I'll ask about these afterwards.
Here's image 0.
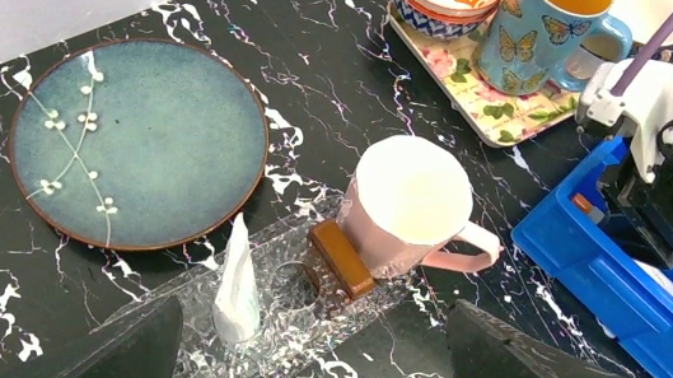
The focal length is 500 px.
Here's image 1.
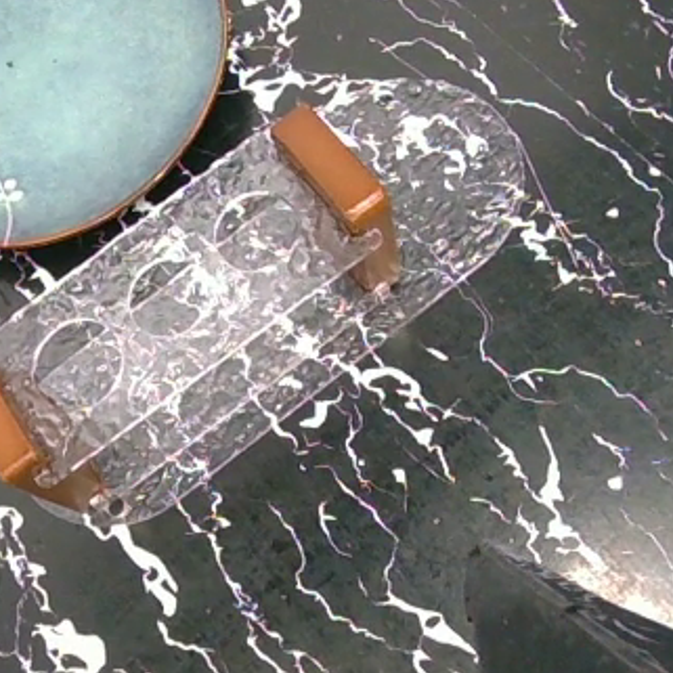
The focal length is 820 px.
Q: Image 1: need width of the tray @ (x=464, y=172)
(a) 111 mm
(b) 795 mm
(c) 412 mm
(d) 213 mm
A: (a) 111 mm
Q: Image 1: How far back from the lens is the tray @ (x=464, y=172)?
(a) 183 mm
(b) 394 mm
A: (b) 394 mm
